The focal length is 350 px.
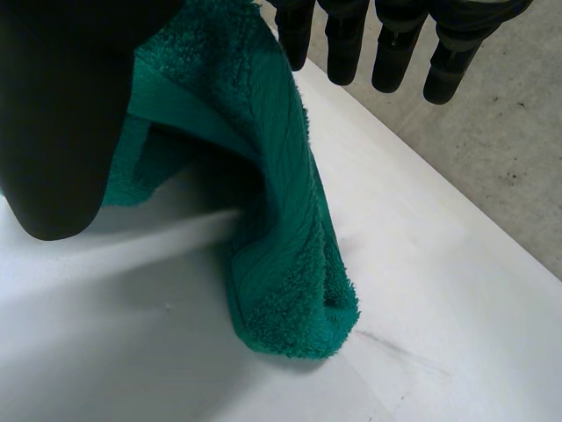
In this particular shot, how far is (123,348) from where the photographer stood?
0.461 ft

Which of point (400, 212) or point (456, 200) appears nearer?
point (400, 212)

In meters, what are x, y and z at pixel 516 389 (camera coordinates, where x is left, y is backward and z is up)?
(-0.182, -0.262, -0.139)

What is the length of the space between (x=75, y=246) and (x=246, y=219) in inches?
4.07

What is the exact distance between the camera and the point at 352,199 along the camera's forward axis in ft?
1.146

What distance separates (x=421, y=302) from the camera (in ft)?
0.917

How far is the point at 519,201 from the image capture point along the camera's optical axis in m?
0.588

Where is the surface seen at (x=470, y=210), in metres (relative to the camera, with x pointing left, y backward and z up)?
(-0.322, -0.577, -0.004)

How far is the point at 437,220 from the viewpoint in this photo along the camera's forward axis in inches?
17.53

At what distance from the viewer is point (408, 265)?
0.313 meters

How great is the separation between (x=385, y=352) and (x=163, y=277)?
0.144 m

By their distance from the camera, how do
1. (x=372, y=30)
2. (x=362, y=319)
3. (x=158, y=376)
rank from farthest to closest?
(x=372, y=30) → (x=362, y=319) → (x=158, y=376)

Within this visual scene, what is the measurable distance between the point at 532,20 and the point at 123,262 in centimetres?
68.6

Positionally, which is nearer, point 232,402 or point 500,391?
point 232,402

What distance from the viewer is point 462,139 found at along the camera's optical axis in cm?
62.7

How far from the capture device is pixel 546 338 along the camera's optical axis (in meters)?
0.359

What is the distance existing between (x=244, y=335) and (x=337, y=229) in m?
0.148

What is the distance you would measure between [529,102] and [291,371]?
613 mm

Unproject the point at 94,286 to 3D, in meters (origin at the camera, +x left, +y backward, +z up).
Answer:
(0.081, -0.152, -0.035)

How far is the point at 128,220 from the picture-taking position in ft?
0.614

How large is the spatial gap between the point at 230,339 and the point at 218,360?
0.013 meters

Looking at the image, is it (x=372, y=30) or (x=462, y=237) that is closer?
(x=462, y=237)

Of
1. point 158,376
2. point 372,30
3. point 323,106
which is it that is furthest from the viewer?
point 372,30
